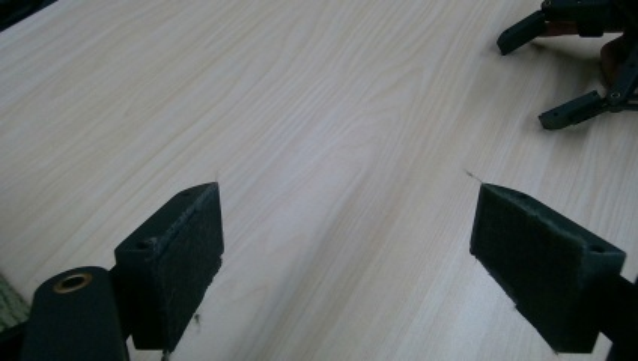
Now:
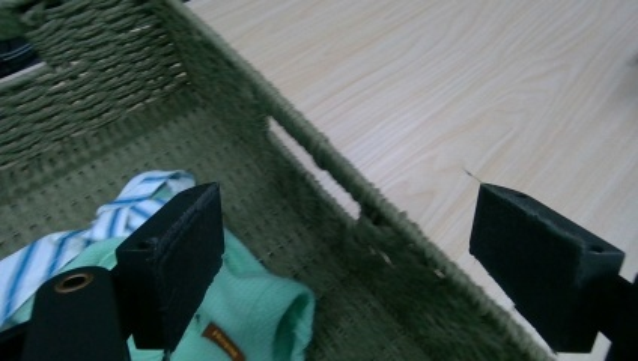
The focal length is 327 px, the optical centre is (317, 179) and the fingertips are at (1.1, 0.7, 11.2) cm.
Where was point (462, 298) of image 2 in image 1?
out of view
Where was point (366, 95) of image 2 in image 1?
[181, 161]
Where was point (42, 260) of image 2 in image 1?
out of view
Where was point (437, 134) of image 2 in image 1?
[270, 199]
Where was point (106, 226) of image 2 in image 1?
out of view
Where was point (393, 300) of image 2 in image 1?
out of view
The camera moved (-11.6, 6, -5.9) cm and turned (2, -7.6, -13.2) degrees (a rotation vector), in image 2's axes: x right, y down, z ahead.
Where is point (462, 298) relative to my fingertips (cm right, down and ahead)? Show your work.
In image 1: out of view, so can't triangulate
Estimated depth ~ 12.2 cm
Right of the camera = (x - centre x) * depth / focal length = (462 - 317) * 12.2 / 327 = 5.4 cm
Down from the camera = (y - centre y) * depth / focal length = (298 - 179) * 12.2 / 327 = 4.4 cm
Offset = (right, down, depth) - fingertips = (5.4, 4.4, 12.2) - (1.1, 0.7, 11.2) = (4.3, 3.7, 1.0) cm
Between the fingers? no
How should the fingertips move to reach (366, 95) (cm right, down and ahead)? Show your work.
In image 1: (181, 161)
Lens distortion: small
With the camera's turn undone = (181, 161) rotated by (-2, 7.6, 13.2) degrees = (235, 149)
Disparity in x = 235 - 366 = -131 px
Pixels from centre = 235 - 317 = -82 px
Depth = (focal length * move right - pixels from centre * move ahead) / disparity = (327 * (-11.6) - (-82) * (-5.9)) / (-131) = (-3793.2 - 483.8) / (-131) = -4277 / (-131) = 32.6 cm
Right of the camera = (x - centre x) * depth / focal length = (366 - 317) * 32.6 / 327 = 4.9 cm
Down from the camera = (y - centre y) * depth / focal length = (95 - 179) * 32.6 / 327 = -8.4 cm
Offset = (right, down, depth) - fingertips = (4.9, -8.4, 32.6) - (1.1, 0.7, 11.2) = (3.8, -9.1, 21.4) cm
Between the fingers? no
